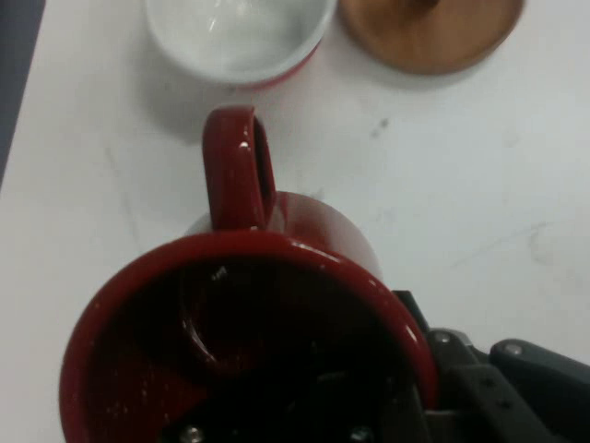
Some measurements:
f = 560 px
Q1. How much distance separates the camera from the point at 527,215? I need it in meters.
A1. 0.418 m

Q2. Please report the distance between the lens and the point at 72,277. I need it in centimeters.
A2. 44.8 cm

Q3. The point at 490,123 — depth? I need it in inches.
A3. 17.3 in

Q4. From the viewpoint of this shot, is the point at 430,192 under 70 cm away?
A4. yep

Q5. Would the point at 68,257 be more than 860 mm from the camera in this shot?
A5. nope

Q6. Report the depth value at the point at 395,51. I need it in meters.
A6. 0.449 m

